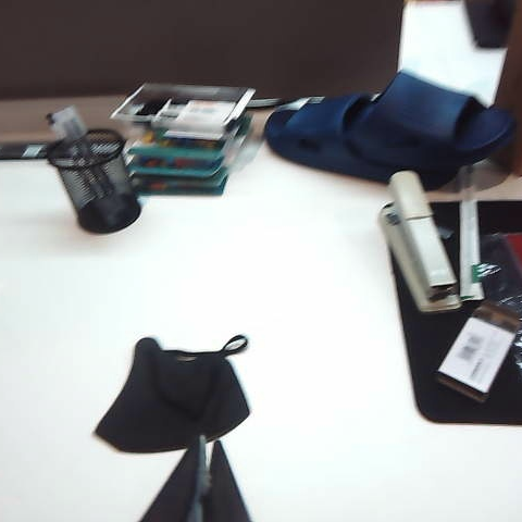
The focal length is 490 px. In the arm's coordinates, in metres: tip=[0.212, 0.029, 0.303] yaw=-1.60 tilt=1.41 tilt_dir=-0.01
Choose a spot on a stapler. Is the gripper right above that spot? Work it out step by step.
Stapler: at (407, 223)
Where the gripper would land: below the image
Offset right in the image ≈ 0.131 m
Offset up in the image ≈ 0.353 m
Image right, in the arm's axes = (cos(yaw), sin(yaw)) = (cos(-1.60), sin(-1.60)) = (-0.029, -1.000)
Image up, in the arm's axes = (-sin(yaw), cos(yaw)) = (1.000, -0.029)
Move = offset right × image right + offset up × image up = 0.131 × (-0.029, -1.000) + 0.353 × (1.000, -0.029) = (0.349, -0.141) m
Target = tip + move = (0.212, 0.029) + (0.349, -0.141) = (0.561, -0.112) m
Length of the move = √(0.349² + (-0.141)²) = 0.376 m
Lined up (within 0.02 m)? 0.376 ≥ 0.02, so no
